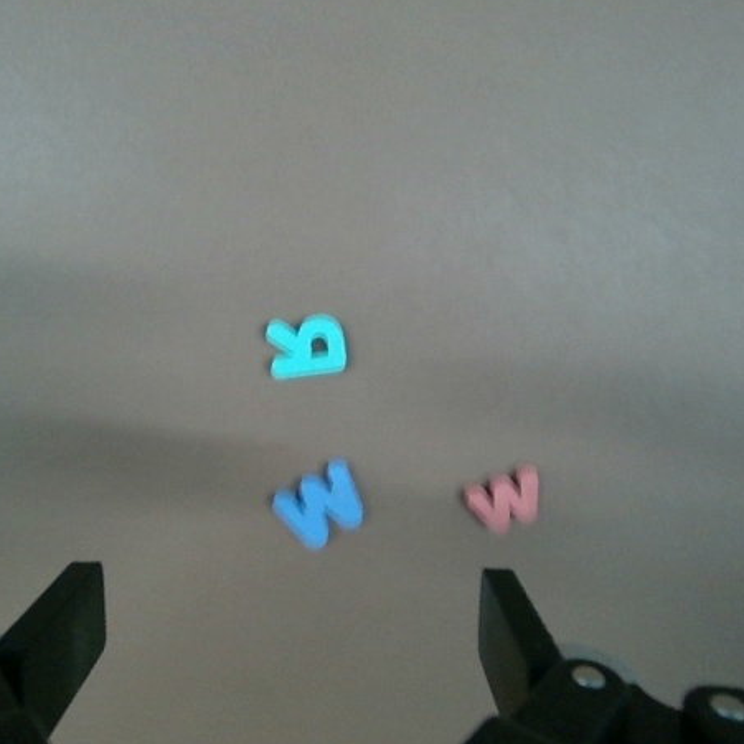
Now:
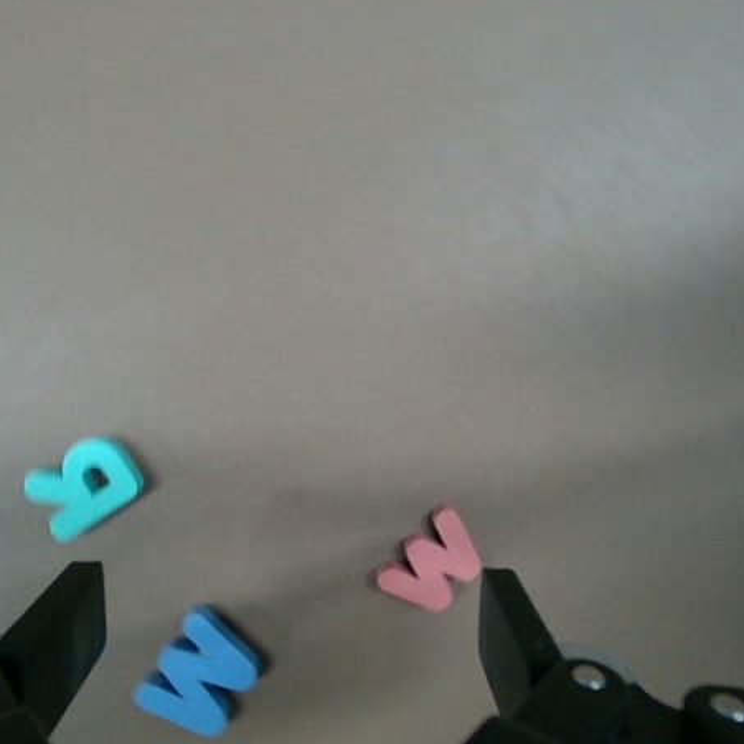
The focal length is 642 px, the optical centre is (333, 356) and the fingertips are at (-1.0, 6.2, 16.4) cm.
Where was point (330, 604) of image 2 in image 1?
[426, 495]
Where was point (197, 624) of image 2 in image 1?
[336, 468]
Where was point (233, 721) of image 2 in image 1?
[329, 546]
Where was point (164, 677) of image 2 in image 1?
[300, 495]
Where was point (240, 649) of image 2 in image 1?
[355, 497]
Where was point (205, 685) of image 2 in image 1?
[325, 512]
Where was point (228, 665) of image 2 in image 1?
[345, 504]
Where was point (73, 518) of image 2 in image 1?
[291, 366]
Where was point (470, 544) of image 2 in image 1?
[536, 499]
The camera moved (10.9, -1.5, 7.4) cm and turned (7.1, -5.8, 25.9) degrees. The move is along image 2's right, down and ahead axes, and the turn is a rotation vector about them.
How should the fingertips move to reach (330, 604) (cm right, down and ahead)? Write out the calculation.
Same point in image 1: (426, 495)
Lens distortion: small
Corrected for the turn = (426, 495) rotated by (-7.1, 5.8, -25.9) degrees = (569, 509)
Disparity in x = 569 - 330 = 239 px
Pixels from centre = 569 - 333 = 236 px
Depth = (focal length * move right - pixels from centre * move ahead) / disparity = (642 * 10.9 - 236 * 7.4) / 239 = (6997.8 - 1746.4) / 239 = 5251.4 / 239 = 22.0 cm
Right of the camera = (x - centre x) * depth / focal length = (330 - 333) * 22.0 / 642 = -0.1 cm
Down from the camera = (y - centre y) * depth / focal length = (604 - 356) * 22.0 / 642 = 8.5 cm
Offset = (right, down, depth) - fingertips = (-0.1, 8.5, 22.0) - (-1.0, 6.2, 16.4) = (0.9, 2.3, 5.6) cm
Between the fingers? no
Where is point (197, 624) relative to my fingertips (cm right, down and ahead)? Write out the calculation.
Same point in image 1: (336, 468)
Lens distortion: small
Corrected for the turn = (336, 468) rotated by (-7.1, 5.8, -25.9) degrees = (469, 523)
Disparity in x = 469 - 197 = 272 px
Pixels from centre = 469 - 333 = 136 px
Depth = (focal length * move right - pixels from centre * move ahead) / disparity = (642 * 10.9 - 136 * 7.4) / 272 = (6997.8 - 1006.4) / 272 = 5991.4 / 272 = 22.0 cm
Right of the camera = (x - centre x) * depth / focal length = (197 - 333) * 22.0 / 642 = -4.7 cm
Down from the camera = (y - centre y) * depth / focal length = (624 - 356) * 22.0 / 642 = 9.2 cm
Offset = (right, down, depth) - fingertips = (-4.7, 9.2, 22.0) - (-1.0, 6.2, 16.4) = (-3.7, 3.0, 5.6) cm
Between the fingers? no
